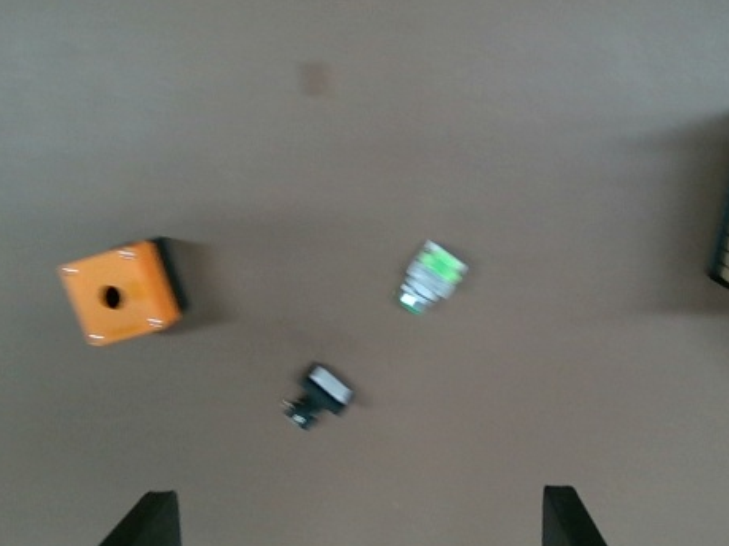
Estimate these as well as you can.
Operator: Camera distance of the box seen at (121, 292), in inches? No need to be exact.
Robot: 22 in
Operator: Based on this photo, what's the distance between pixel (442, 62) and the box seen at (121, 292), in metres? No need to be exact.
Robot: 0.35 m
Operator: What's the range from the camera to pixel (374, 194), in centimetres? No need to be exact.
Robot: 57 cm
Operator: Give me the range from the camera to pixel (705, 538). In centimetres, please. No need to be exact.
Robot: 62 cm
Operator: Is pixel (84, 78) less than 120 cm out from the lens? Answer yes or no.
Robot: yes
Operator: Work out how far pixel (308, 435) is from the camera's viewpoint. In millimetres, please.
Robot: 640 mm
